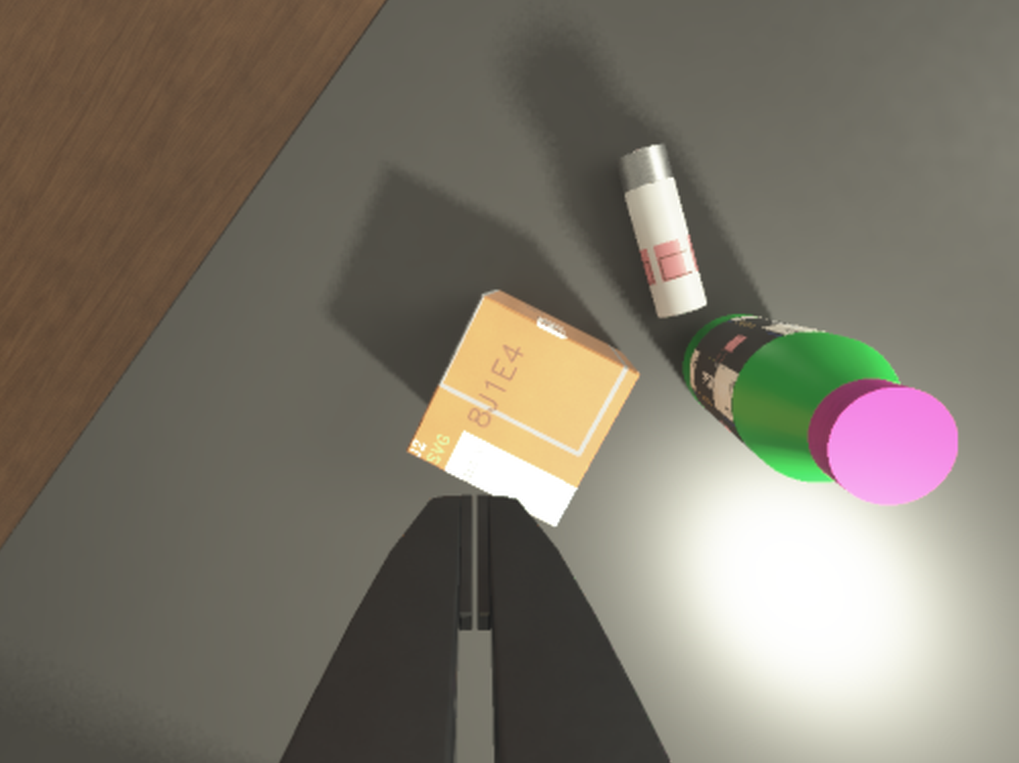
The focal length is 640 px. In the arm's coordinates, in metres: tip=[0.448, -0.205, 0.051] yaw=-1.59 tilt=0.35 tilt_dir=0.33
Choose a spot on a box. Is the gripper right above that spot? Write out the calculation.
Box: pixel (523, 404)
Where the gripper would land: (510, 397)
Offset right in the image ≈ 0.005 m
Offset up in the image ≈ -0.003 m
Image right, in the arm's axes = (cos(yaw), sin(yaw)) = (cos(-1.59), sin(-1.59)) = (-0.019, -1.000)
Image up, in the arm's axes = (-sin(yaw), cos(yaw)) = (1.000, -0.019)
Move = offset right × image right + offset up × image up = 0.005 × (-0.019, -1.000) + (-0.003) × (1.000, -0.019) = (-0.003, -0.005) m
Target = tip + move = (0.448, -0.205) + (-0.003, -0.005) = (0.445, -0.210) m
Length of the move = √((-0.003)² + (-0.005)²) = 0.006 m
Lined up (within 0.02 m)? 0.006 < 0.02, so yes
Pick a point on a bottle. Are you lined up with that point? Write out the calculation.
Bottle: pixel (821, 409)
Where the gripper would land: (510, 397)
Offset right in the image ≈ 0.085 m
Offset up in the image ≈ 0.012 m
Image right, in the arm's axes = (cos(yaw), sin(yaw)) = (cos(-1.59), sin(-1.59)) = (-0.019, -1.000)
Image up, in the arm's axes = (-sin(yaw), cos(yaw)) = (1.000, -0.019)
Move = offset right × image right + offset up × image up = 0.085 × (-0.019, -1.000) + 0.012 × (1.000, -0.019) = (0.010, -0.085) m
Target = tip + move = (0.448, -0.205) + (0.010, -0.085) = (0.458, -0.290) m
Length of the move = √(0.010² + (-0.085)²) = 0.086 m
Lined up (within 0.02 m)? 0.086 ≥ 0.02, so no
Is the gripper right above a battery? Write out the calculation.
Battery: pixel (660, 231)
Where the gripper would land: (510, 397)
Offset right in the image ≈ 0.058 m
Offset up in the image ≈ 0.063 m
Image right, in the arm's axes = (cos(yaw), sin(yaw)) = (cos(-1.59), sin(-1.59)) = (-0.019, -1.000)
Image up, in the arm's axes = (-sin(yaw), cos(yaw)) = (1.000, -0.019)
Move = offset right × image right + offset up × image up = 0.058 × (-0.019, -1.000) + 0.063 × (1.000, -0.019) = (0.062, -0.059) m
Target = tip + move = (0.448, -0.205) + (0.062, -0.059) = (0.510, -0.264) m
Length of the move = √(0.062² + (-0.059)²) = 0.086 m
Lined up (within 0.02 m)? 0.086 ≥ 0.02, so no
